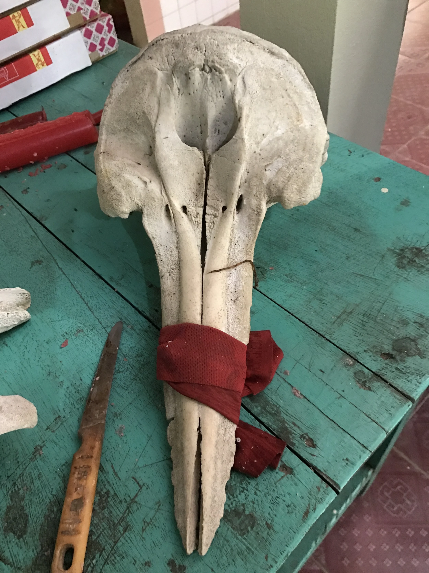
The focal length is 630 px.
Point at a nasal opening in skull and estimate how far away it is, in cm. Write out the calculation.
Pixel: (205, 109)
Opposite edges: (204, 63), (206, 163)
Size in the image = sqrt((206 - 204)^2 + (163 - 63)^2) = 100 px
Physical size: about 9.1 cm
Depth = focal length * physical size / size in the image = 630 * 9.1 / 100 = 57.3 cm
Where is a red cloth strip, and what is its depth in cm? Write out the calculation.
Pixel: (224, 381)
Opposite edges: (183, 323), (279, 460)
Size in the image = sqrt((279 - 183)^2 + (460 - 323)^2) = 167 px
Physical size: about 13.7 cm
Depth = focal length * physical size / size in the image = 630 * 13.7 / 167 = 51.7 cm
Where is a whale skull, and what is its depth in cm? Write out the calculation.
Pixel: (207, 206)
Opposite edges: (191, 550), (215, 29)
Size in the image = sqrt((215 - 191)^2 + (550 - 29)^2) = 522 px
Physical size: about 48.0 cm
Depth = focal length * physical size / size in the image = 630 * 48.0 / 522 = 57.9 cm
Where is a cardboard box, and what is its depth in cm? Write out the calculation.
Pixel: (100, 37)
Opposite edges: (97, 60), (103, 14)
Size in the image = sqrt((103 - 97)^2 + (60 - 14)^2) = 46 px
Physical size: about 7.3 cm
Depth = focal length * physical size / size in the image = 630 * 7.3 / 46 = 100.0 cm
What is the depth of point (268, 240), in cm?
66.9
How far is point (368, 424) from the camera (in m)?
0.529
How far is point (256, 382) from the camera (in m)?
0.548
